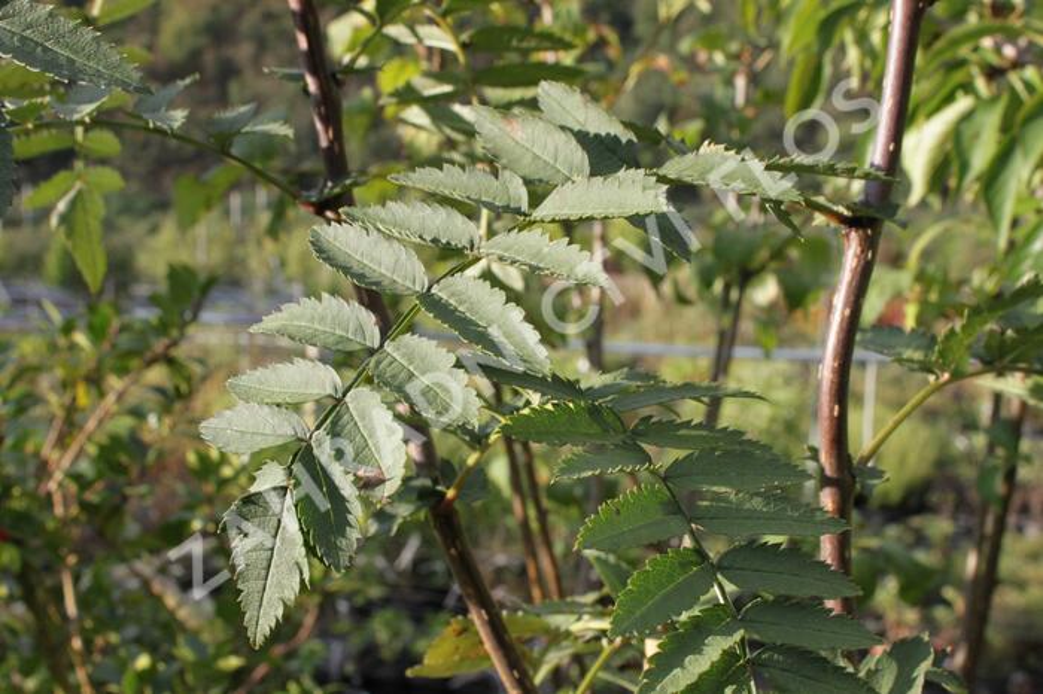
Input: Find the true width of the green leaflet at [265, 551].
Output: 1.9 centimeters
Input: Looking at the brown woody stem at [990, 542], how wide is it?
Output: 1.3 centimeters
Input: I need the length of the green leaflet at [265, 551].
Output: 4.9 centimeters
